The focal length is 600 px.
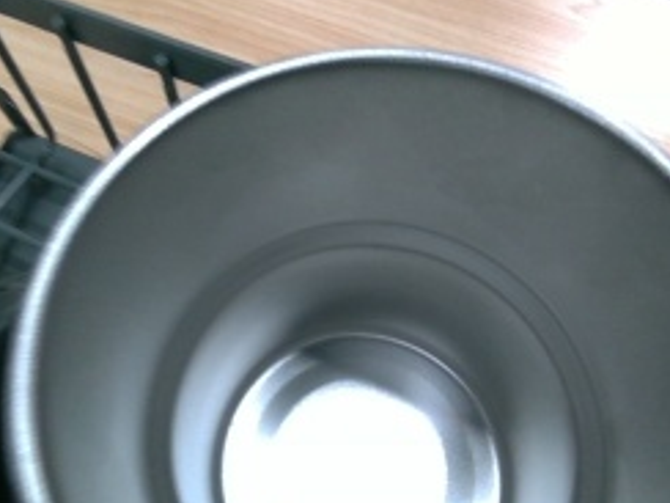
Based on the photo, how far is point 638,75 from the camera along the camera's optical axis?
258mm

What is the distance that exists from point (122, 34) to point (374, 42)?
0.173 m

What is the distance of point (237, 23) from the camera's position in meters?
0.274

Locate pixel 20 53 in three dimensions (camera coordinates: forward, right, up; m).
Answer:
(0.264, -0.143, 0.090)

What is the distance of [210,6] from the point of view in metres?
0.280

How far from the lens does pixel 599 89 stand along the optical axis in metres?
0.255

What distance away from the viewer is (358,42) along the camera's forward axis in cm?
27.0

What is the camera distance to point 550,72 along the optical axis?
0.851 ft

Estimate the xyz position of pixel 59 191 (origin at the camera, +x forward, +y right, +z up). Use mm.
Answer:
(176, -83, 18)

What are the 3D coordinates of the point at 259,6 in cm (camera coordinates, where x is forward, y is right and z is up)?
(27.9, -3.6, 11.5)

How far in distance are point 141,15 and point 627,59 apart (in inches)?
8.71

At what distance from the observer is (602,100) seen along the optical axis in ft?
0.826

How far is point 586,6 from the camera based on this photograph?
0.918 ft

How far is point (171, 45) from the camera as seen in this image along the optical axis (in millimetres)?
120
